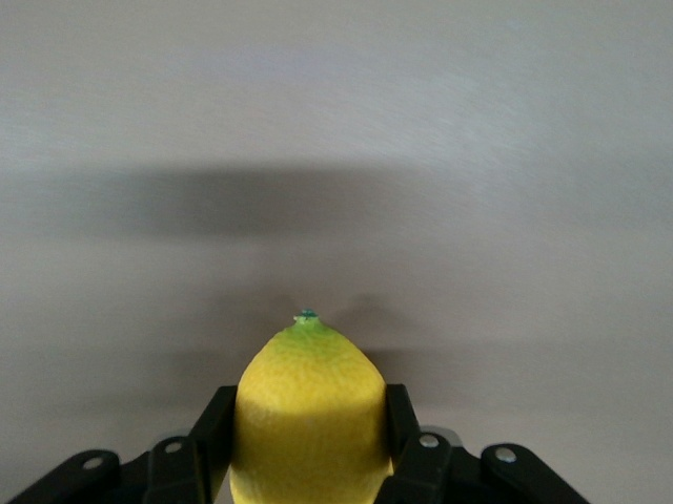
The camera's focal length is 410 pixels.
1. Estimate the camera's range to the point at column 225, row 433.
Depth: 5.3 in.
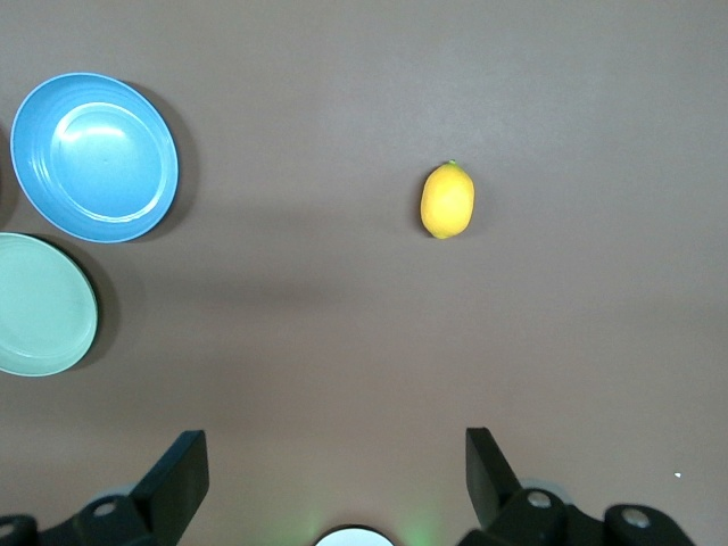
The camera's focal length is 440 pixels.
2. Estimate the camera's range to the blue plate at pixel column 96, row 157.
Depth: 21.1 in.
